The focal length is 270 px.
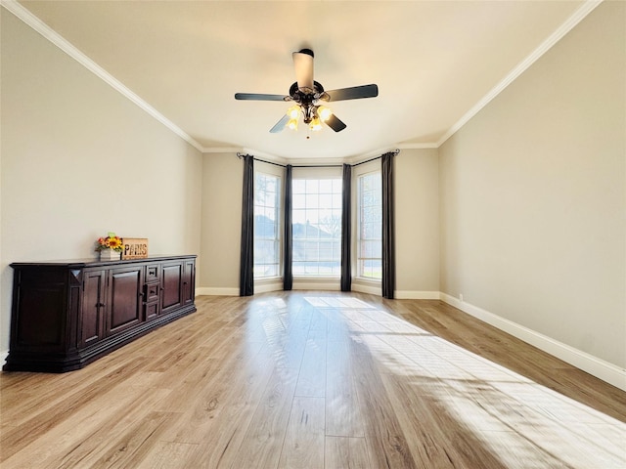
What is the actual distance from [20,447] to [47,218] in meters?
1.88

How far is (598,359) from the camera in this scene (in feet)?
6.72

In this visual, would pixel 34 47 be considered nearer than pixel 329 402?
No

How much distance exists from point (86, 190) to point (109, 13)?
64.2 inches

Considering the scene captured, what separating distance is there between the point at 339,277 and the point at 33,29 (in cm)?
537

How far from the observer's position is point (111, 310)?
2576 millimetres

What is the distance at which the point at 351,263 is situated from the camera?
580 cm

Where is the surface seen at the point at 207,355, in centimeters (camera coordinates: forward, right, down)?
(242, -93, 107)

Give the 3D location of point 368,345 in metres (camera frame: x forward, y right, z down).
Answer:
(2.70, 0.55, 1.10)

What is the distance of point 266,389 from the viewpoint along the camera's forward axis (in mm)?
1846

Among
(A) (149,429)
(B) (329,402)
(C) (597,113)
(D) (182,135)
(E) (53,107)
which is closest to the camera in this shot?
(A) (149,429)

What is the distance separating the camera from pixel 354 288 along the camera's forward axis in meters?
5.79

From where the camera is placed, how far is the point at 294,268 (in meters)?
6.02

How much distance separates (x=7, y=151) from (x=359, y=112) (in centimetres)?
363

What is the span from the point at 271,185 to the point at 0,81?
161 inches

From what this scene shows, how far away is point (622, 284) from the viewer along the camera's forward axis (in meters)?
1.88

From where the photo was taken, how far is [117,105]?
10.6 ft

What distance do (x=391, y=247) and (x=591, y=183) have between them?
3.15 m

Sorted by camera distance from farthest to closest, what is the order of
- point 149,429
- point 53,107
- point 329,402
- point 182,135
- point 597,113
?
point 182,135 > point 53,107 > point 597,113 > point 329,402 > point 149,429

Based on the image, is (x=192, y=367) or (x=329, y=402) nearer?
(x=329, y=402)

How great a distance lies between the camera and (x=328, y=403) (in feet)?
5.53

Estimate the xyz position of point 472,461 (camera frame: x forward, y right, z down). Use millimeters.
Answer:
(1239, 726, 1033)

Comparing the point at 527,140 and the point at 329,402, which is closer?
the point at 329,402
